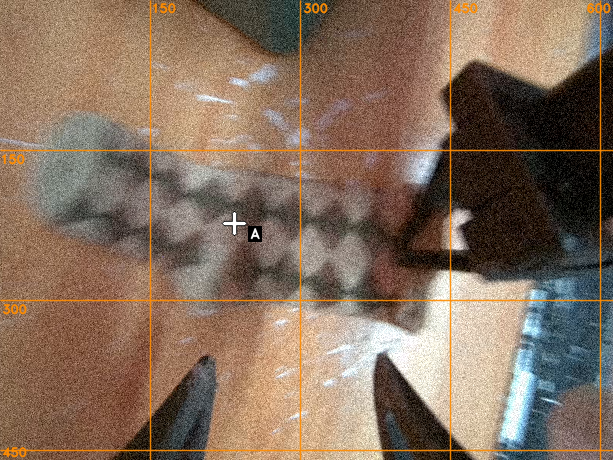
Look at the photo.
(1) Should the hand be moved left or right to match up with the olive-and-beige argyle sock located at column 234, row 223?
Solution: left
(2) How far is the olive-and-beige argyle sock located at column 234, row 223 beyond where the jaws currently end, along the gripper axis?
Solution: 11.4 cm
